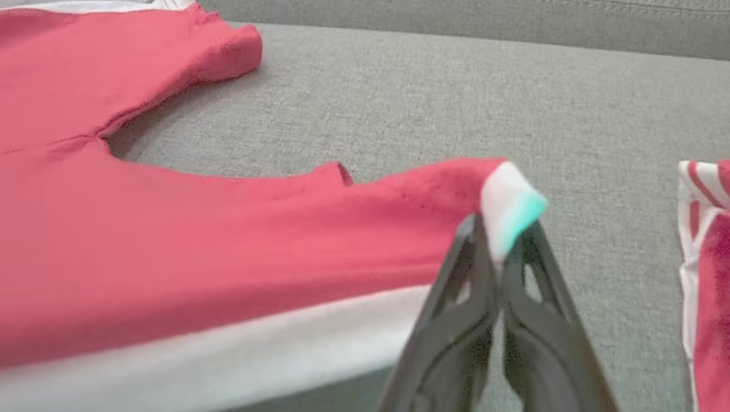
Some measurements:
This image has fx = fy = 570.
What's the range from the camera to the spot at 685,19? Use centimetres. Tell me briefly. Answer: Seen from the camera, the spot at 685,19 lies at a depth of 39.6 cm.
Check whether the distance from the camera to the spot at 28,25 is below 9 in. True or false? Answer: false
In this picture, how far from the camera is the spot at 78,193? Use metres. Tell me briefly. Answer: The distance between the lens and the spot at 78,193 is 0.229 m.
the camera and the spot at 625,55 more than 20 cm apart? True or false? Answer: true
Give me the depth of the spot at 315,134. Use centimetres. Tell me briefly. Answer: The spot at 315,134 lies at roughly 25.9 cm from the camera.
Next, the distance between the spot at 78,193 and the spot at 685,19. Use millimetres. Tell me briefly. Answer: Taking depth into account, the spot at 78,193 and the spot at 685,19 are 407 mm apart.
